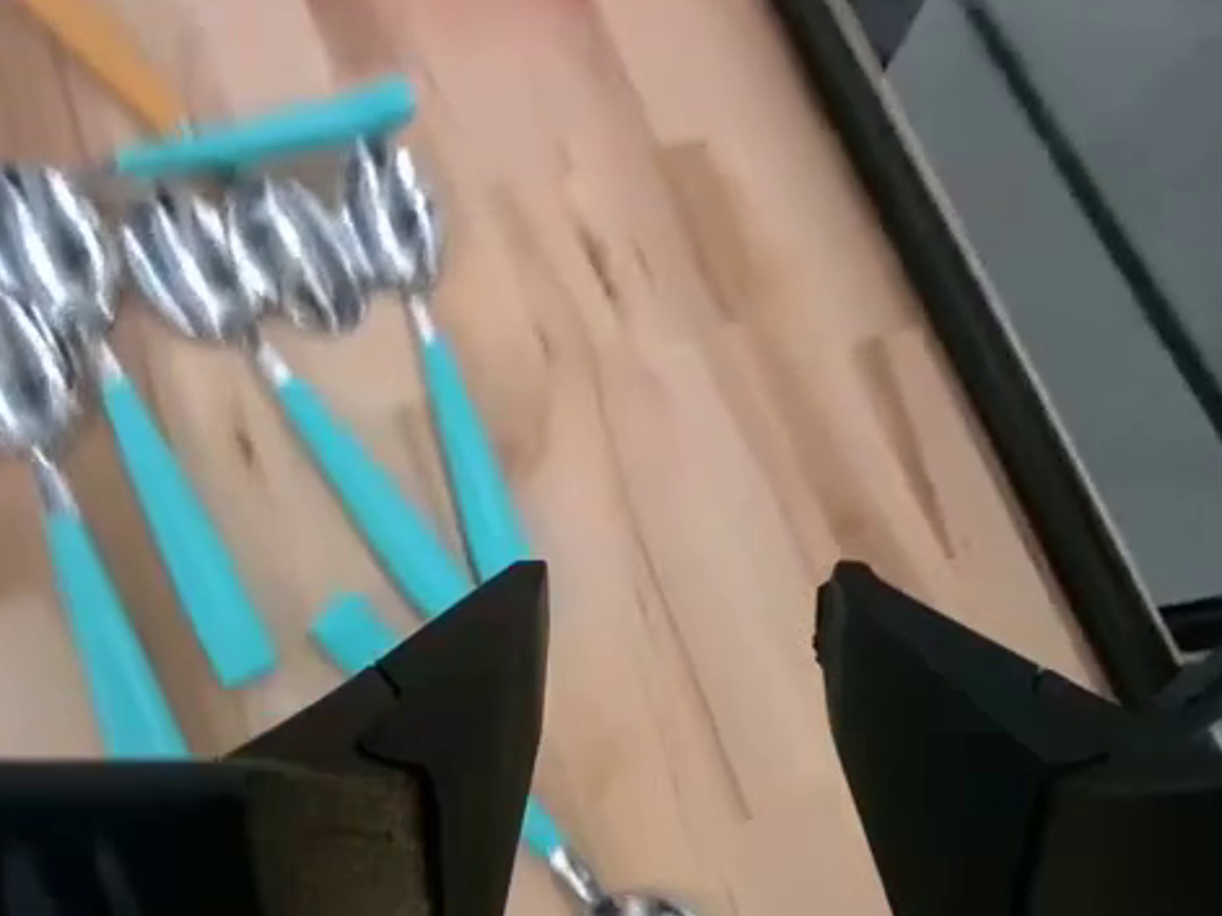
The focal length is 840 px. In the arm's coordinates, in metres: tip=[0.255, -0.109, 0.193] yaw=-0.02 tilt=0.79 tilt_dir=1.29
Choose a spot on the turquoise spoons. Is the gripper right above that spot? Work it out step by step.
Turquoise spoons: at (348, 470)
Where the gripper would land: (483, 726)
Error right in the picture ≈ -0.054 m
Error up in the picture ≈ 0.086 m
Picture right, in the arm's axes = (cos(yaw), sin(yaw)) = (cos(-0.02), sin(-0.02)) = (1.000, -0.020)
Picture up, in the arm's axes = (-sin(yaw), cos(yaw)) = (0.020, 1.000)
Move = error right * picture right + error up * picture up = -0.054 * (1.000, -0.020) + 0.086 * (0.020, 1.000) = (-0.052, 0.087) m
Target = tip + move = (0.255, -0.109) + (-0.052, 0.087) = (0.203, -0.022) m
Length of the move = sqrt((-0.052)^2 + 0.087^2) = 0.101 m
Lined up (within 0.02 m)? 0.101 >= 0.02, so no
